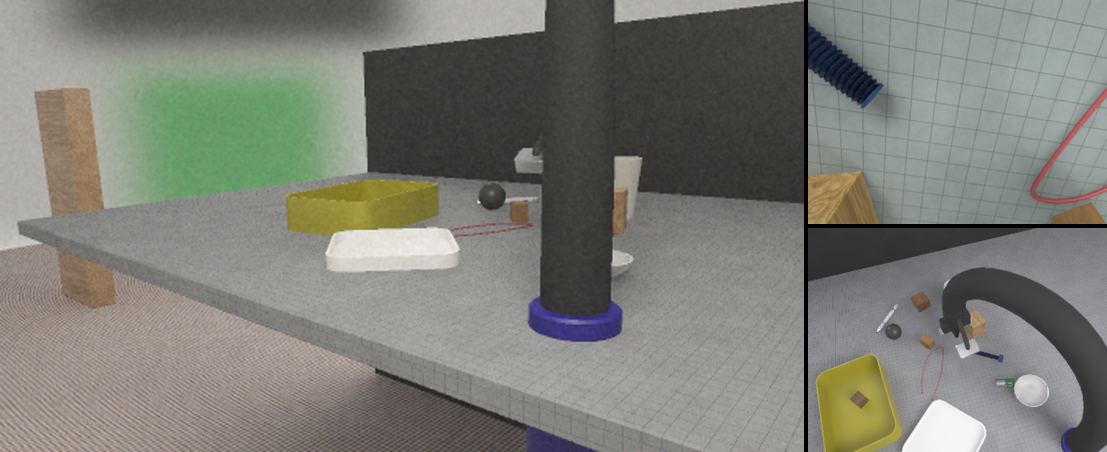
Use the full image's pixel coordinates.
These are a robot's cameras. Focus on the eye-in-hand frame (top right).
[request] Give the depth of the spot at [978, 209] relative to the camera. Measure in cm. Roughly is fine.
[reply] It's 15 cm away.
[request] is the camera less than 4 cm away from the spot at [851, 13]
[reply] nope
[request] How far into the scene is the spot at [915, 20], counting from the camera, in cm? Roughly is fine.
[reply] Roughly 11 cm.
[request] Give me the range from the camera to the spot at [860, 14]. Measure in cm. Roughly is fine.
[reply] Somewhere near 11 cm.
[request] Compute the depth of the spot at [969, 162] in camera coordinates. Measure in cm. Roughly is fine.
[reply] Close to 14 cm.
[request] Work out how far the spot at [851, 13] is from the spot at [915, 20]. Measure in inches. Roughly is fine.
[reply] Straight line: 1 in.
